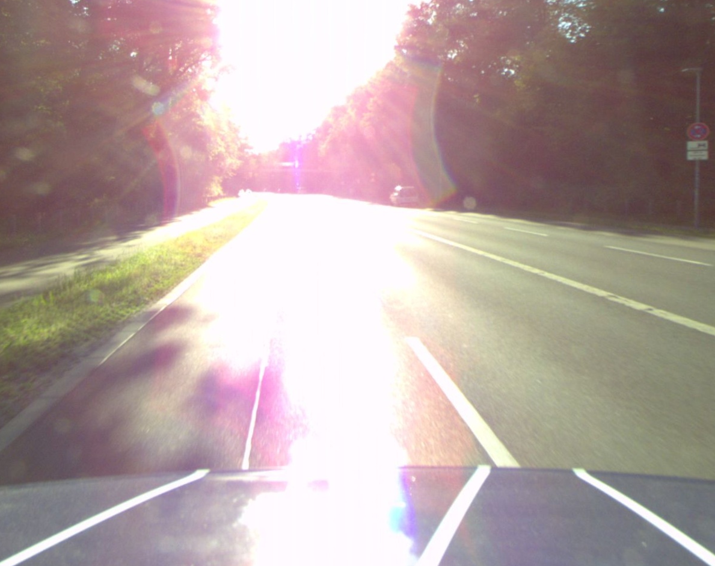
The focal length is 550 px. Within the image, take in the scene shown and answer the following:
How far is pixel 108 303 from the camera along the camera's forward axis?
26.5 feet

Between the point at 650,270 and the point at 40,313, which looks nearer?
the point at 40,313

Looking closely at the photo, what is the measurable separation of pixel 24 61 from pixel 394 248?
1400 cm

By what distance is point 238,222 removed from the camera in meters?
24.0

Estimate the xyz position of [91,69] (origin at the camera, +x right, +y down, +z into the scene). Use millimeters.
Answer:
(-11923, -9439, 22072)

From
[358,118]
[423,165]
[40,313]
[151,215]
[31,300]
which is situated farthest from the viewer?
[358,118]

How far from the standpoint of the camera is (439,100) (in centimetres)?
4442

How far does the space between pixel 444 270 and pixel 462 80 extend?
1446 inches

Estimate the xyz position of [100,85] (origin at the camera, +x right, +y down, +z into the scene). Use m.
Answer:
(-15.15, -11.49, 29.17)

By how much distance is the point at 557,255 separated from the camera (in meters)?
13.2

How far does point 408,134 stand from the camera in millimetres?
51978

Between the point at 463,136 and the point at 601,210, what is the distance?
22151 mm

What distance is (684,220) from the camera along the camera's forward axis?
71.3ft

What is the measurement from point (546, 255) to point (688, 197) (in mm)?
12870

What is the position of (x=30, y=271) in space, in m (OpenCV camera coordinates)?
(-6.90, -0.24, 10.91)

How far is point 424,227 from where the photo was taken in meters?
21.9

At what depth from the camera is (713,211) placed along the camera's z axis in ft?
68.4

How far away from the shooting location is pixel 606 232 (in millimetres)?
18295

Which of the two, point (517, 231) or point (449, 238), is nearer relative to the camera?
point (449, 238)

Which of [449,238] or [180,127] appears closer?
[449,238]

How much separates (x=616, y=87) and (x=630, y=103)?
16.2 ft

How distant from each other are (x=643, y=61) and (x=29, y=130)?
91.1 feet

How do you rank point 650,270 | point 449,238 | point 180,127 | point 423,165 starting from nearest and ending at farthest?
1. point 650,270
2. point 449,238
3. point 180,127
4. point 423,165
